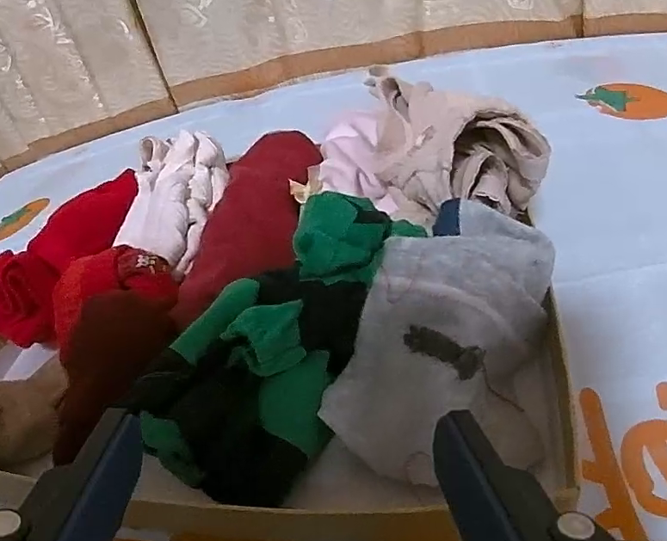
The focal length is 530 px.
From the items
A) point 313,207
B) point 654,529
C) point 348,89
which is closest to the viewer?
point 654,529

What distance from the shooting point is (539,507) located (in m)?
0.079

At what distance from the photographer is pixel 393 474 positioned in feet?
0.523

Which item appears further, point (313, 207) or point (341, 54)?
point (341, 54)

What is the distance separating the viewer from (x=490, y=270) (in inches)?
6.69

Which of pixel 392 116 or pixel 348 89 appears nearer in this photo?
pixel 392 116

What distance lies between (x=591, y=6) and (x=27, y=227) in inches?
26.10

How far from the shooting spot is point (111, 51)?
0.596 metres

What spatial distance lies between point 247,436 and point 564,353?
108 millimetres

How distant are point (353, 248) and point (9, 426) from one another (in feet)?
0.578

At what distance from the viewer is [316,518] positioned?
14.4cm

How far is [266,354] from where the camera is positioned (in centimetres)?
17.4

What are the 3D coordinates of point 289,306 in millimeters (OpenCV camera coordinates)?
(-15, 12, 181)

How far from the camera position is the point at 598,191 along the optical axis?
0.279m

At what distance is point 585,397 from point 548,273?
5.0cm

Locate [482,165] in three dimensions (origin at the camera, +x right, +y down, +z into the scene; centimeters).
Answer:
(6.0, -4.2, 20.4)

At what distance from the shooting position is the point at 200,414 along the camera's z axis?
0.552 feet

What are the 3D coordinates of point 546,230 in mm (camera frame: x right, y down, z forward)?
(113, -21, 265)

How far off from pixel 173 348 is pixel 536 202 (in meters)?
0.216

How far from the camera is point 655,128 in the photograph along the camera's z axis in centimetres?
32.1

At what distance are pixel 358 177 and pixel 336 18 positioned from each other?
0.366m

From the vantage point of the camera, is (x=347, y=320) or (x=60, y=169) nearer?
(x=347, y=320)

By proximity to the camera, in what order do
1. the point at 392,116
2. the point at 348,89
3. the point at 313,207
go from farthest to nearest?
the point at 348,89
the point at 392,116
the point at 313,207
